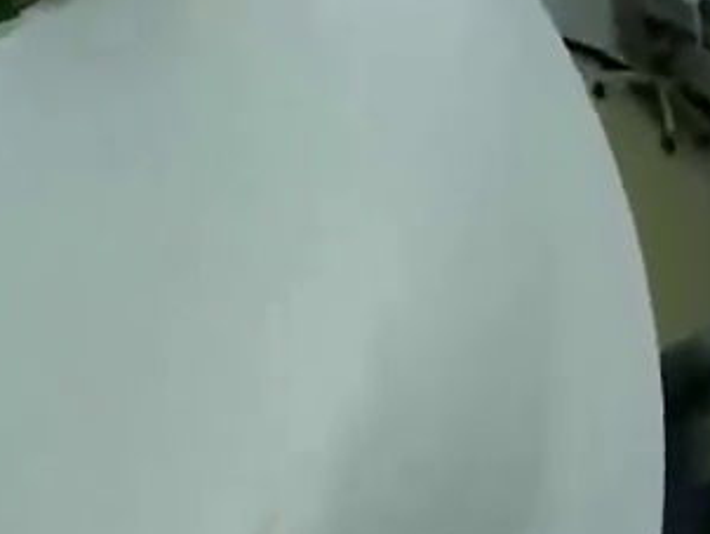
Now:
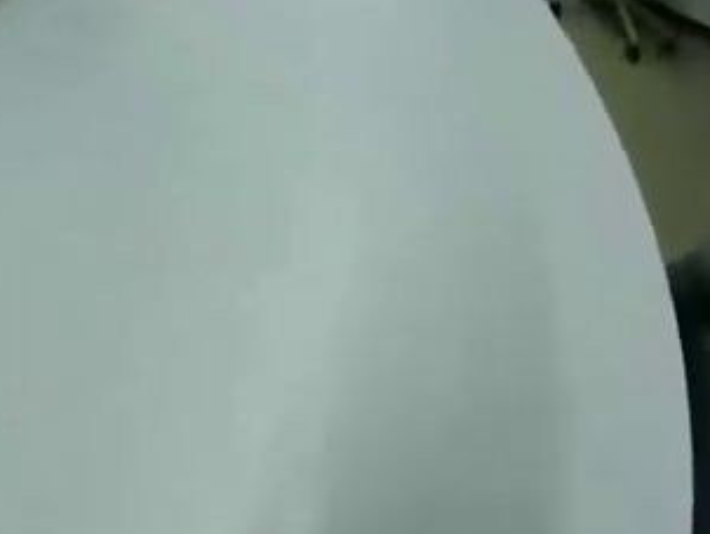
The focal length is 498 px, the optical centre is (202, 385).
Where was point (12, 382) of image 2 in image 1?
[39, 365]
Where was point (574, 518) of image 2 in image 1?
out of view
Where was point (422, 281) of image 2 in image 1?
[435, 328]
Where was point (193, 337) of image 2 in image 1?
[218, 349]
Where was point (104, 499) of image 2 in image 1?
[112, 487]
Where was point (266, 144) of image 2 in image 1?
[309, 182]
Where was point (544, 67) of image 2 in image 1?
[577, 144]
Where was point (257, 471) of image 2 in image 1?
[260, 480]
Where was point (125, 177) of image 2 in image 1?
[174, 192]
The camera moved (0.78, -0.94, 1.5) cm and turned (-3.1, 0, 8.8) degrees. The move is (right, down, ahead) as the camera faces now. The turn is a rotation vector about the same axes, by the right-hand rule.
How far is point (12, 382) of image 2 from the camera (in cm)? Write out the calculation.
Match in image 1: (39, 365)
Lens distortion: too large to triangulate
Depth: about 24.5 cm
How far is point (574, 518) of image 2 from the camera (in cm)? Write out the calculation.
Match in image 1: out of view, so can't triangulate
Depth: about 15.2 cm
